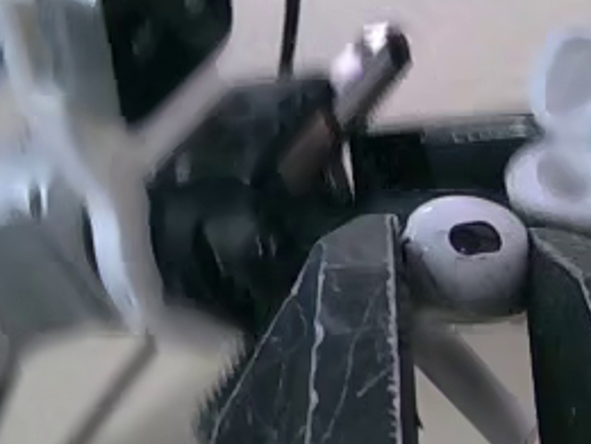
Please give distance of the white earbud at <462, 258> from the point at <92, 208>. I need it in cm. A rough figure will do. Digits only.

14

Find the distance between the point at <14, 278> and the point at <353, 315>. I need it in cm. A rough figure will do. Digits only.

19

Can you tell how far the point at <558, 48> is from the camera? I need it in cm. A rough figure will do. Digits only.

16

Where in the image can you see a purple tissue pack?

not visible

